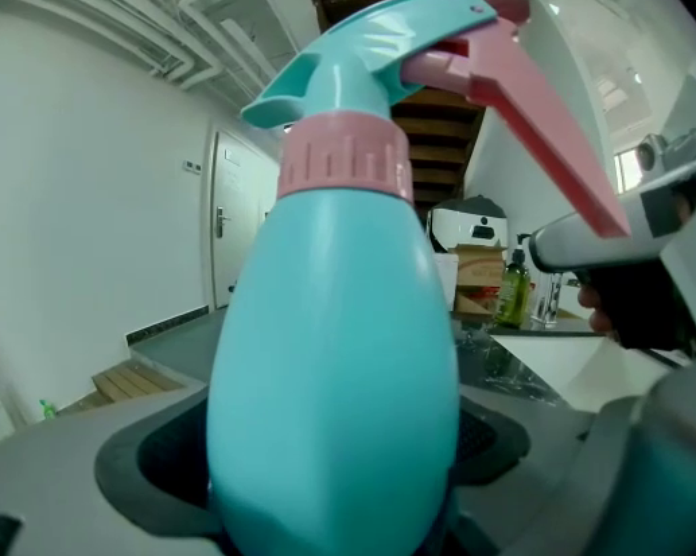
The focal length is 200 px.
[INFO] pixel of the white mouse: Can't see any white mouse
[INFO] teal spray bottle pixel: 337,389
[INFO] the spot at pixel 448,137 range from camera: 1.6 metres
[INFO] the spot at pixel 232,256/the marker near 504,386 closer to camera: No marker in view
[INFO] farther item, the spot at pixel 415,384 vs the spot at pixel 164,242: The spot at pixel 164,242
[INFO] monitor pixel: Can't see any monitor
